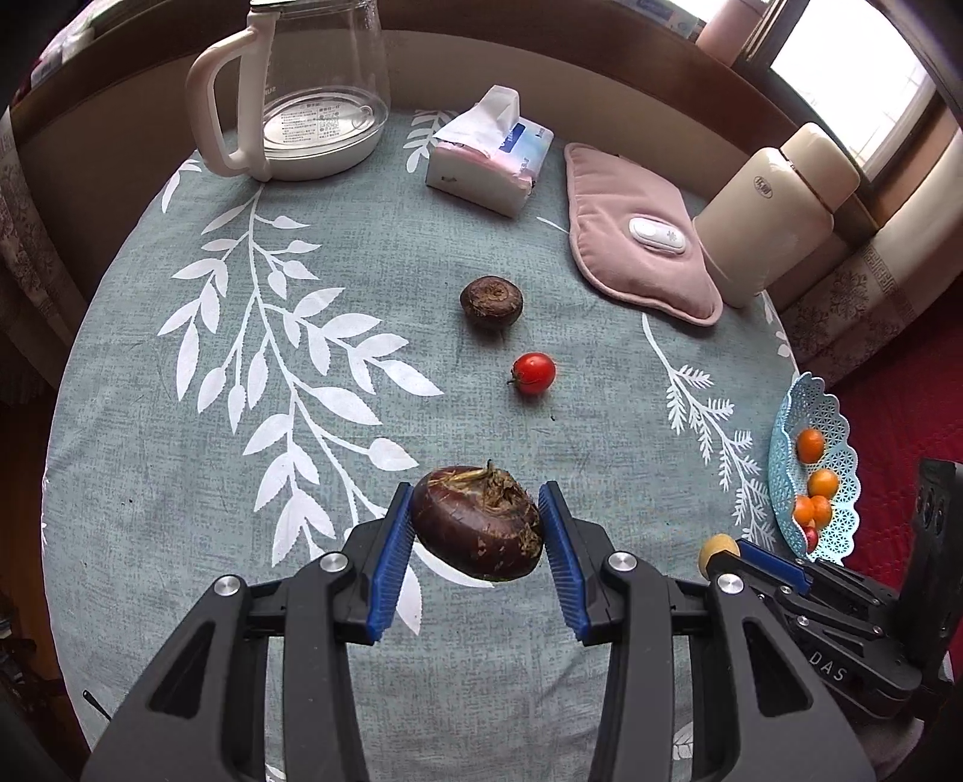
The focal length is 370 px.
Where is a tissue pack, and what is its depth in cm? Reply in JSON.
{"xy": [488, 163], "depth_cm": 26.6}
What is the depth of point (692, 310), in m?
0.30
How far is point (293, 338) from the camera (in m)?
0.22
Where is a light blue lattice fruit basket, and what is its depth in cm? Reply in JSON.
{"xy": [783, 482], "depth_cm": 22.9}
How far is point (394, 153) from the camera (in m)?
0.31
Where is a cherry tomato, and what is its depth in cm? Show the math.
Location: (534, 373)
Opposite edges: (517, 388), (549, 356)
Size in the image = √((549 − 517)² + (388 − 356)²) = 45 px
Actual size ≈ 3.0 cm
Depth = focal length × actual size / size in the image = 370 × 3.0 / 45 = 24.7 cm
